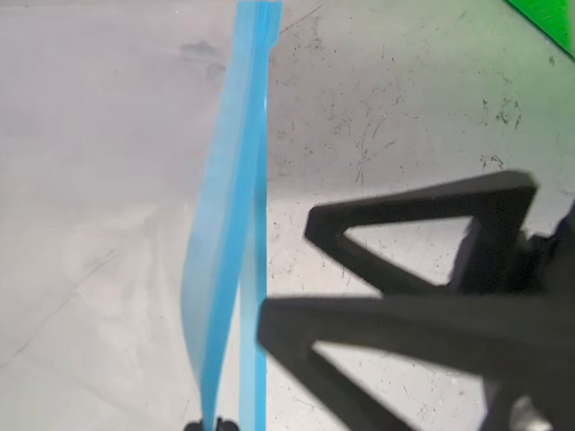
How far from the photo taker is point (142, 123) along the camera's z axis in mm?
252

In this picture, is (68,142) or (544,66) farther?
(544,66)

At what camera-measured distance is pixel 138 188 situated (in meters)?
0.246

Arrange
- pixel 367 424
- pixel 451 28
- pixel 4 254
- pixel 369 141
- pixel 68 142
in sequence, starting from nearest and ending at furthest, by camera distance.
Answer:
pixel 367 424 → pixel 4 254 → pixel 68 142 → pixel 369 141 → pixel 451 28

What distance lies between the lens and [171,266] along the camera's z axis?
0.248m

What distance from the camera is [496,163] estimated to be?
0.377 meters

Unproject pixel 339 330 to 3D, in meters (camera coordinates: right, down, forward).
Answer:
(0.012, 0.028, 0.115)

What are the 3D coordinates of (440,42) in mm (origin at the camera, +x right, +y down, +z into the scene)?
(119, -131, 370)

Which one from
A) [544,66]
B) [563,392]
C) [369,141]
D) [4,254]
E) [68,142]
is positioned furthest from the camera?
[544,66]

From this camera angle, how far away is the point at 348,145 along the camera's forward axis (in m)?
0.316

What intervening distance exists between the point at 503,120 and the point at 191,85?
264 millimetres

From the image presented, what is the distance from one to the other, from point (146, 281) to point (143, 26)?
151 mm

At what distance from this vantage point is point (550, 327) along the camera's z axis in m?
0.096

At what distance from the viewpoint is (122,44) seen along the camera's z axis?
0.253 meters

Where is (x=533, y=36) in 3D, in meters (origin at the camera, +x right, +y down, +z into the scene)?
(0.211, -0.148, 0.418)

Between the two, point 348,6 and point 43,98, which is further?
point 348,6

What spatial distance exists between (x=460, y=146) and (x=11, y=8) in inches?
12.98

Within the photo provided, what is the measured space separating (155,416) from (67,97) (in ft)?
0.592

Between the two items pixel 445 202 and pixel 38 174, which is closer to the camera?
pixel 445 202

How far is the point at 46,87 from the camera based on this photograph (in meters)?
0.229

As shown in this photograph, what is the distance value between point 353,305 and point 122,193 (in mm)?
174

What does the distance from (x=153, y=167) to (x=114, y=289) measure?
7.2 centimetres

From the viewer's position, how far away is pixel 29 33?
0.228 meters
